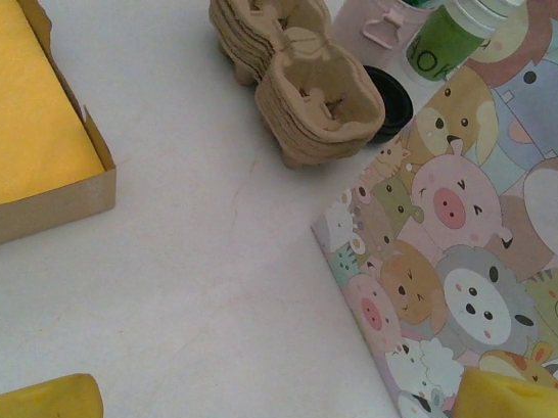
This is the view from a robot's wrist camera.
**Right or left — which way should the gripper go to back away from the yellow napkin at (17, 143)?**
right

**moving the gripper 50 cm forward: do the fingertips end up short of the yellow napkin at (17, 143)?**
no

